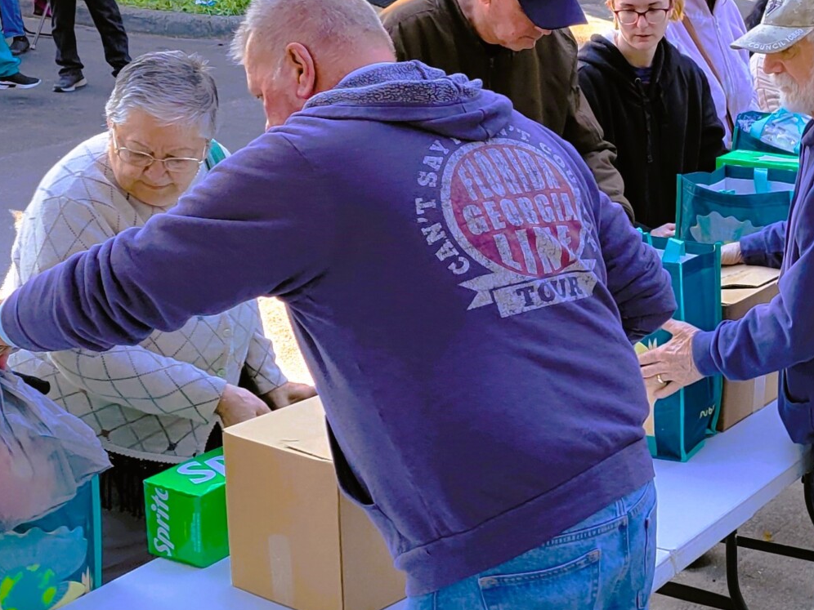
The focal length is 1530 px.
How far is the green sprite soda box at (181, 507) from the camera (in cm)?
277.3
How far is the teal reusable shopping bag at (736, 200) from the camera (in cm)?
400.8
